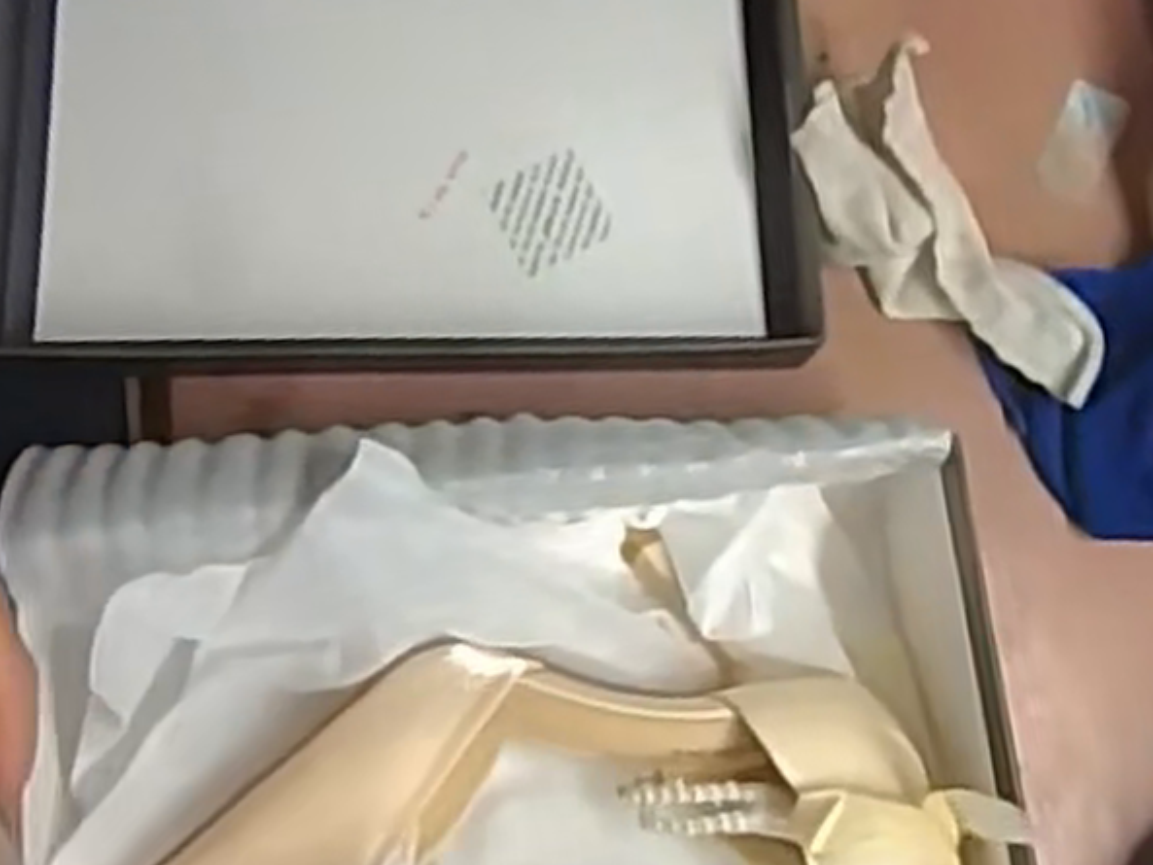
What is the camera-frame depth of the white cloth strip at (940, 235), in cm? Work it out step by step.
Opposite edges: (874, 74), (1081, 408)
Actual size across the view: about 14.4 cm
Size in pixels = sqrt((1081 - 874)^2 + (408 - 74)^2) = 393 px
Focal length: about 1540 px
Depth = focal length * actual size / size in pixels = 1540 * 14.4 / 393 = 56.4 cm
